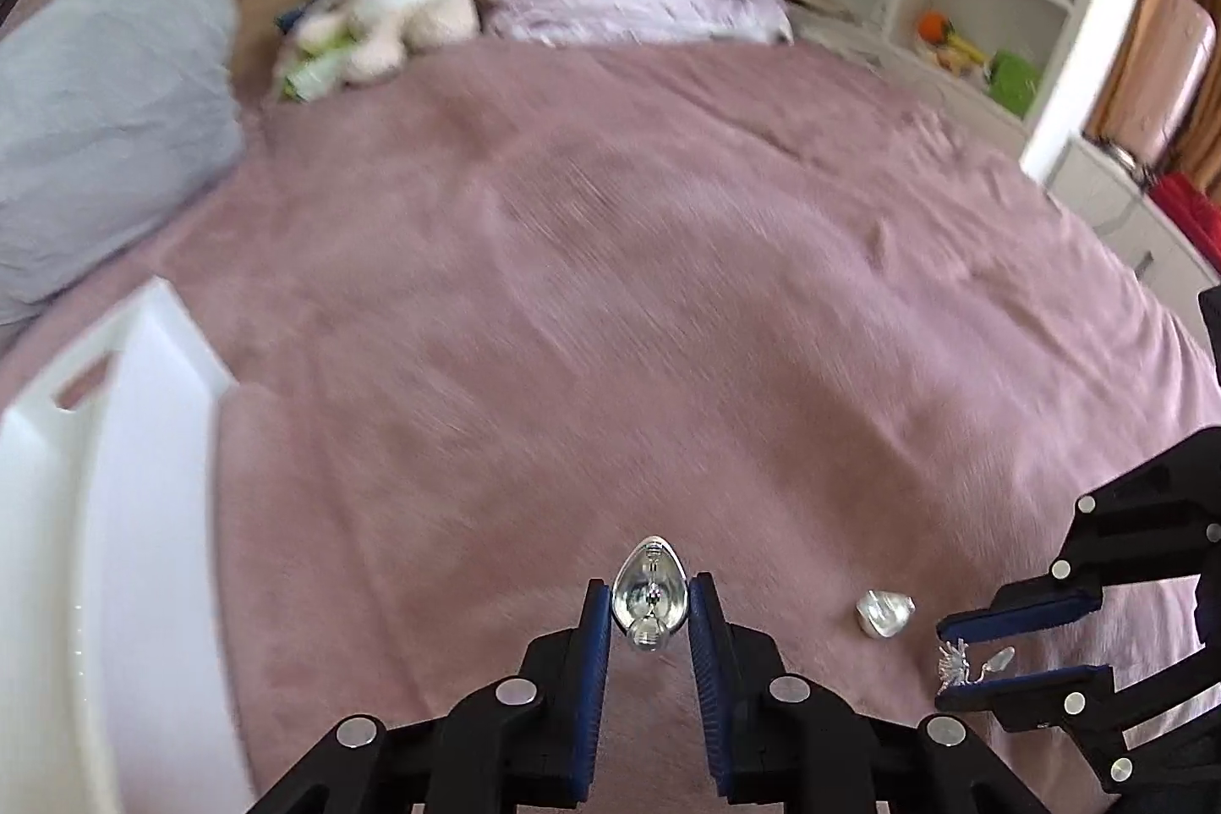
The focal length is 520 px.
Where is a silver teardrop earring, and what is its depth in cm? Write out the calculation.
Position in the image: (651, 600)
Edge pixels: (650, 537), (650, 650)
Apparent span = 650 - 537 = 113 px
True span ≈ 2.8 cm
Depth = focal length * true span / apparent span = 520 * 2.8 / 113 = 12.9 cm
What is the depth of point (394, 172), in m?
0.341
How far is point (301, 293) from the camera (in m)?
0.281
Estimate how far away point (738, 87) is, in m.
0.566
